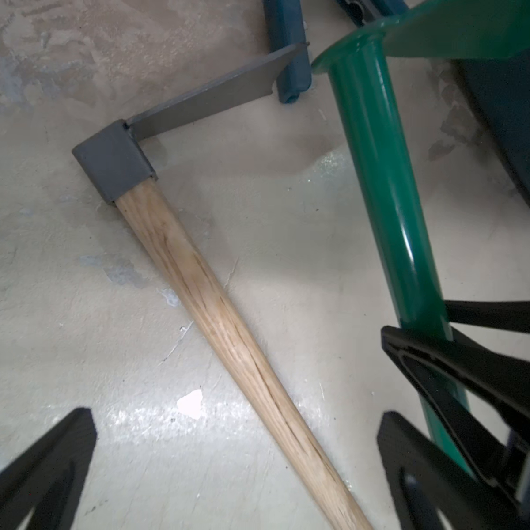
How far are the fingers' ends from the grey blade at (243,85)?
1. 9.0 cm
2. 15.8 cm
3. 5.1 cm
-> 2
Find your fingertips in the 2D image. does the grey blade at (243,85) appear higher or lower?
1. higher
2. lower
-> 1
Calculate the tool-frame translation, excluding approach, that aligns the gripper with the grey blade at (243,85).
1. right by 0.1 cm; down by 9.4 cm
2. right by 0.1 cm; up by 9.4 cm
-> 2
